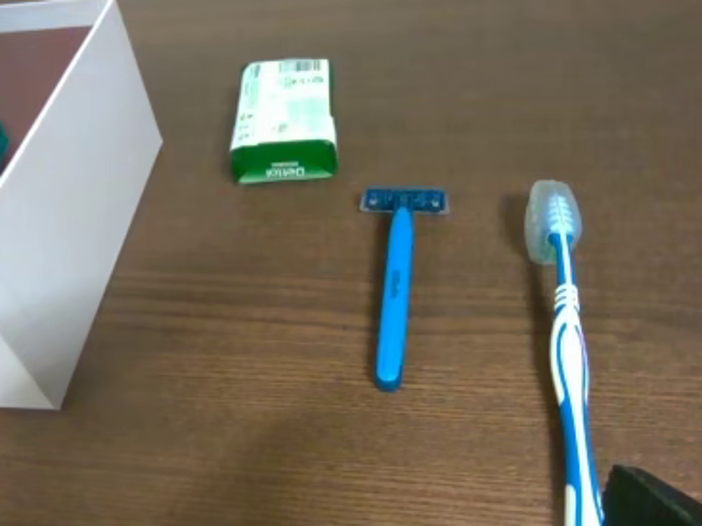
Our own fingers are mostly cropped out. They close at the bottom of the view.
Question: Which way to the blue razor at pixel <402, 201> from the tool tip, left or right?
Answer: Right

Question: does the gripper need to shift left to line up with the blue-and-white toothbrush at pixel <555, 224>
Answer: No

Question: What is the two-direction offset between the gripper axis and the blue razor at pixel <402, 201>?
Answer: 0.062 m right; 0.023 m down

